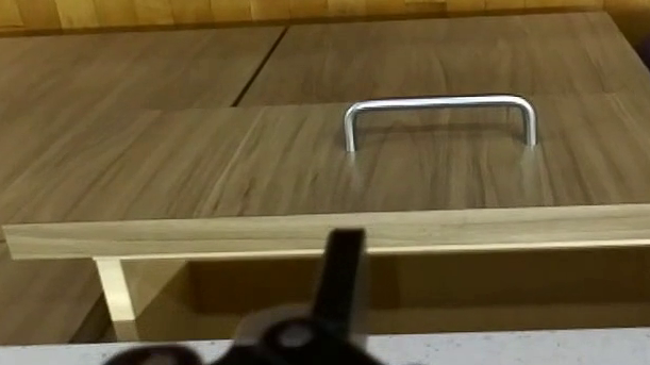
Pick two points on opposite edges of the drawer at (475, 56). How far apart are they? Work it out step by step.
True span ≈ 43.1 cm
Endpoints: (265, 64), (633, 51)
Span in the image = √((633 − 265)² + (64 − 51)²) = 368 px
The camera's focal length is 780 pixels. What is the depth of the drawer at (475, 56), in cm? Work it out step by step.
Distance from the camera = focal length × true span ÷ span in the image = 780 × 43.1 ÷ 368 = 91.4 cm
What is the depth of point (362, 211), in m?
0.384
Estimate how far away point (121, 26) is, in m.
1.173
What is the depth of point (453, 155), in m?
0.435
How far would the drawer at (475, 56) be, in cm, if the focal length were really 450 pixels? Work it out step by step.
Distance from the camera = focal length × true span ÷ span in the image = 450 × 43.1 ÷ 368 = 52.7 cm
